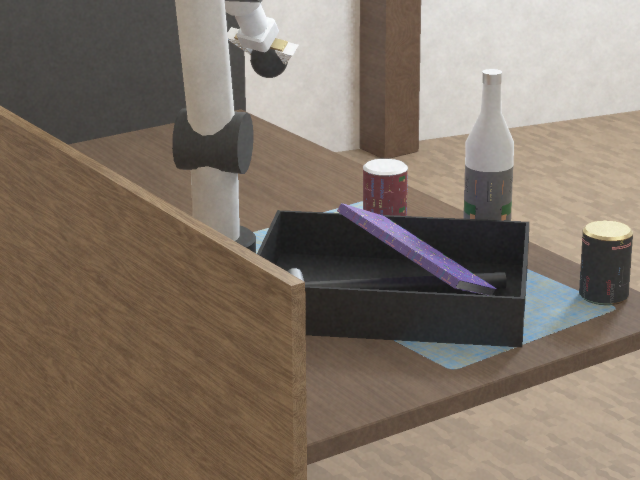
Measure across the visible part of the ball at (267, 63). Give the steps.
True size ~ 6.2 cm
Edge pixels: (252, 50), (279, 74)
Size in pixels = sqrt((279 - 252)**2 + (74 - 50)**2) = 36 px
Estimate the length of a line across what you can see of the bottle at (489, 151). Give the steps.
True size ~ 23.9 cm
Edge pixels: (487, 219), (492, 69)
Size in pixels = sqrt((492 - 487)**2 + (219 - 69)**2) = 150 px
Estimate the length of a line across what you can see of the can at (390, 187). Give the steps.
True size ~ 7.1 cm
Edge pixels: (363, 187), (406, 187)
Size in pixels = 406 - 363 = 43 px
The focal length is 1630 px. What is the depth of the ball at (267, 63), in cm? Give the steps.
Distance from the camera = focal length * true size / size in pixels = 1630 * 6.2 / 36 = 280.7 cm
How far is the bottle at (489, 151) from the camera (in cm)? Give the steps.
Distance from the camera = focal length * true size / size in pixels = 1630 * 23.9 / 150 = 259.7 cm
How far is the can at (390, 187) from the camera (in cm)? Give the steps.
Distance from the camera = focal length * true size / size in pixels = 1630 * 7.1 / 43 = 269.1 cm
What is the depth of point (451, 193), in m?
4.768
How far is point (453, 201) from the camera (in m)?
4.706
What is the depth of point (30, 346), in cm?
267.7
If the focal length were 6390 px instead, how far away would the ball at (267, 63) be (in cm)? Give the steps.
Distance from the camera = focal length * true size / size in pixels = 6390 * 6.2 / 36 = 1100.5 cm
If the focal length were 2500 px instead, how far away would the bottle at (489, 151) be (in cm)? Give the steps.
Distance from the camera = focal length * true size / size in pixels = 2500 * 23.9 / 150 = 398.3 cm
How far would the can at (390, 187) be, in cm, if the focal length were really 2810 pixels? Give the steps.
Distance from the camera = focal length * true size / size in pixels = 2810 * 7.1 / 43 = 464.0 cm
